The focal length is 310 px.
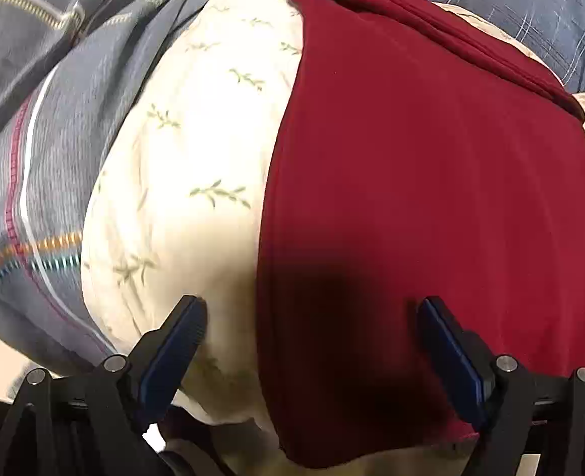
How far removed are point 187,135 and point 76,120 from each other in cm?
6.2

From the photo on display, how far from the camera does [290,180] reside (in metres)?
0.128

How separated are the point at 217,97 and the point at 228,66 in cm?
3.0

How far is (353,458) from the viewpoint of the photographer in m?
0.097

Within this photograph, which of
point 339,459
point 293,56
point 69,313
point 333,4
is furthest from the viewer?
point 333,4

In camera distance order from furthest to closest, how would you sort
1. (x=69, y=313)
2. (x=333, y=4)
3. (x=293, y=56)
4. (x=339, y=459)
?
(x=333, y=4) > (x=293, y=56) > (x=69, y=313) > (x=339, y=459)

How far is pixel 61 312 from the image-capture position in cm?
12.3

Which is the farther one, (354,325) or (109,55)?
(109,55)

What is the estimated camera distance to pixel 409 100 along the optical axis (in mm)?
155

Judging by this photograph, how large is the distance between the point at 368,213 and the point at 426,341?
5.7cm

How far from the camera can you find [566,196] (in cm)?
16.1

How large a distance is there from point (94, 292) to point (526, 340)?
0.671 ft

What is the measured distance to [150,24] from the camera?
0.174m

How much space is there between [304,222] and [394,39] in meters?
0.178

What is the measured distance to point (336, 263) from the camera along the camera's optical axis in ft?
0.389

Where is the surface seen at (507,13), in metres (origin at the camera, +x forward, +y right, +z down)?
(0.336, 0.371, -0.385)

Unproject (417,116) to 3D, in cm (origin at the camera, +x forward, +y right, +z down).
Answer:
(15.1, 6.8, -6.6)

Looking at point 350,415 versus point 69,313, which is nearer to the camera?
point 350,415

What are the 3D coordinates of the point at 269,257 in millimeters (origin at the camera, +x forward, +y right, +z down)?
(117, -9, 7)

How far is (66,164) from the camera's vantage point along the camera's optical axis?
4.49 inches

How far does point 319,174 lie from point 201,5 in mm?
218

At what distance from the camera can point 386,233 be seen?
4.90 inches

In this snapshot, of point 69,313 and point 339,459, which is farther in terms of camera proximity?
point 69,313
